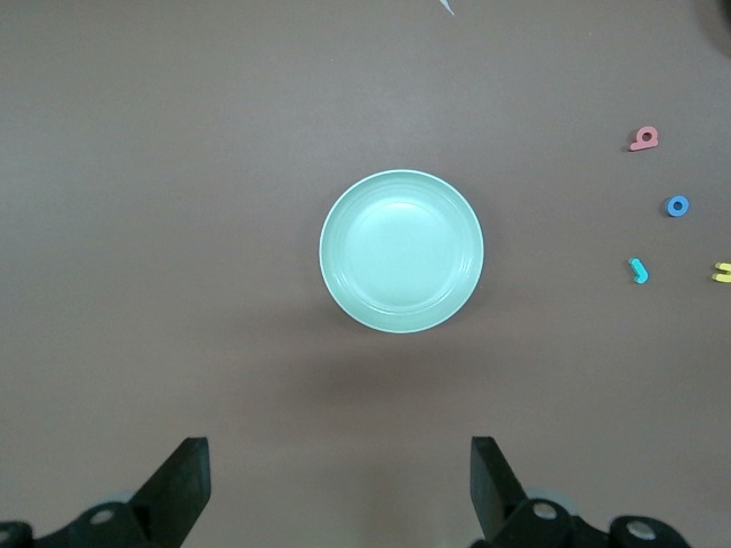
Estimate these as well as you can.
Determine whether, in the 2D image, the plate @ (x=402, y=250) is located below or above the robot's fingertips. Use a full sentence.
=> The plate @ (x=402, y=250) appears above the robot's fingertips in the 2D image.
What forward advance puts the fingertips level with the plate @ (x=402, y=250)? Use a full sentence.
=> Moving straight along its axis, the tool tip reaches the level of the plate after 39.4 cm.
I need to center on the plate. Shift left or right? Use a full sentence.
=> In the photo, the plate is found to the right of the gripper.
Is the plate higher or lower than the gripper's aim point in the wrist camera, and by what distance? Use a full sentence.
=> Viewed through the wrist-mounted camera, the plate is displaced vertically from the gripper's boresight by 6.3 cm up.
